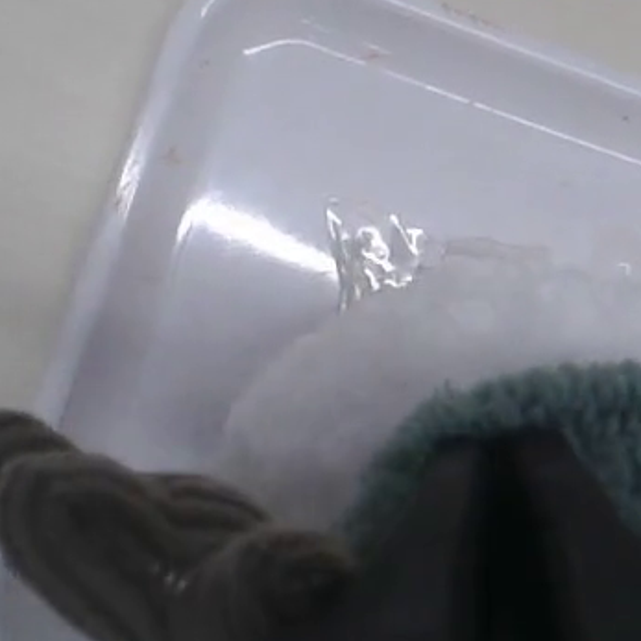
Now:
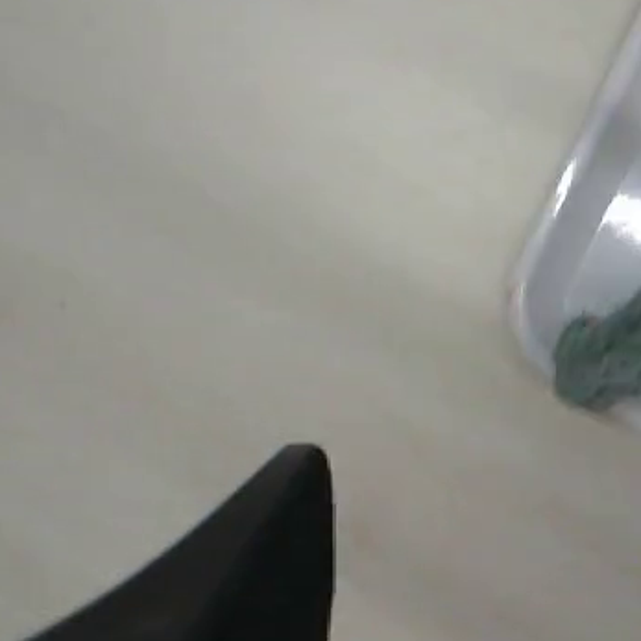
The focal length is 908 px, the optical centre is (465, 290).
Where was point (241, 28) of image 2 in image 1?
out of view
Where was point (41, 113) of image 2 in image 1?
out of view
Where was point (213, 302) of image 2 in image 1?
out of view
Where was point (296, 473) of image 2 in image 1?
on the gripper
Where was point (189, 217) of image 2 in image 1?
out of view
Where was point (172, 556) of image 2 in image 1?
on the gripper
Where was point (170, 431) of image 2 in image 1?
out of view
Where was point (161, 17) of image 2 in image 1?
out of view
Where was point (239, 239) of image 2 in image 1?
out of view
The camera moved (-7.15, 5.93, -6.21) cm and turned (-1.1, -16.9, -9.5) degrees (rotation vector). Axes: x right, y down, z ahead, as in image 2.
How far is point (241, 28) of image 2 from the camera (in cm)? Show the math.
Same point in image 1: out of view, so can't triangulate
Estimated depth ≈ 32.9 cm
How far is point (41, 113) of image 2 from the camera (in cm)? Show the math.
Same point in image 1: out of view, so can't triangulate
Estimated depth ≈ 34.0 cm
